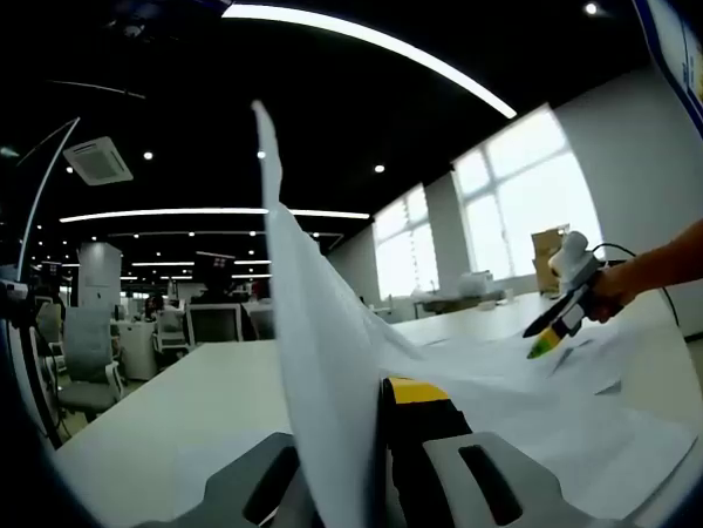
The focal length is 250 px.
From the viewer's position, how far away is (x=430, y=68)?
56.51 inches

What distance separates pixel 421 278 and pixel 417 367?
11.868 ft

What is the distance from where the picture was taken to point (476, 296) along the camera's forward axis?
7.838ft

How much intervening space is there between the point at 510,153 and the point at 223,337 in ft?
11.251

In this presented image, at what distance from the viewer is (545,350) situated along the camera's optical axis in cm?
24.3

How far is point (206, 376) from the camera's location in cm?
39.0

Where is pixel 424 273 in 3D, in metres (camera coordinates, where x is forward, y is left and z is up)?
(3.797, -1.157, -0.159)

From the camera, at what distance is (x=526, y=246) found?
2.181m

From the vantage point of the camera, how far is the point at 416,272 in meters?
3.985

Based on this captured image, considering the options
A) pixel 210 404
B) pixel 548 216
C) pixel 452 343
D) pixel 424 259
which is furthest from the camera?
pixel 424 259

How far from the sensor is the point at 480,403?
0.202m

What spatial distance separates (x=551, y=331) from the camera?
244mm

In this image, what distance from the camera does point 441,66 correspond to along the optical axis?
136.6 cm

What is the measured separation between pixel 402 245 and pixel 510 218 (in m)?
2.159

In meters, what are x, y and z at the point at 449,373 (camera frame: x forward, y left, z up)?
(0.326, -0.144, -0.167)

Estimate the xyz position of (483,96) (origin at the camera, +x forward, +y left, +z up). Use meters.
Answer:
(1.623, -1.149, 1.526)

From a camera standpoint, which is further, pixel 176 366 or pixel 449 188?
pixel 449 188

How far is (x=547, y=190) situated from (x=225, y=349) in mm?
2887

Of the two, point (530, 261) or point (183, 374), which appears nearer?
point (183, 374)

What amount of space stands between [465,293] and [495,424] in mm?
2614

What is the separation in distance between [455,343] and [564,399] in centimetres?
40.5

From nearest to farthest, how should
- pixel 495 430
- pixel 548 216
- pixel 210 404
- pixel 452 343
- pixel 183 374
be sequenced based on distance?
1. pixel 495 430
2. pixel 210 404
3. pixel 183 374
4. pixel 452 343
5. pixel 548 216

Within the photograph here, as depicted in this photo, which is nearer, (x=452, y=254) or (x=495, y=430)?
(x=495, y=430)
